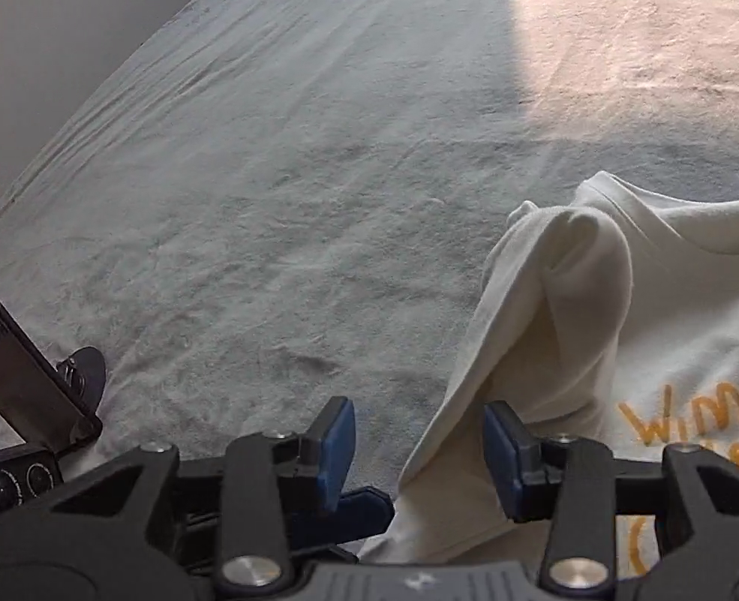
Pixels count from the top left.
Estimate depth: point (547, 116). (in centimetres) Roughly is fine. Roughly 35 centimetres.
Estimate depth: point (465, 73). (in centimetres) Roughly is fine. Roughly 42 centimetres.
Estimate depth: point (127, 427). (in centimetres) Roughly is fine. Roughly 36 centimetres.
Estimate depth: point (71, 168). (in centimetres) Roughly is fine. Roughly 77 centimetres.
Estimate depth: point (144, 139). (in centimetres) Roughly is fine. Roughly 68 centimetres.
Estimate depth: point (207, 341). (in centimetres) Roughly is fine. Roughly 37 centimetres.
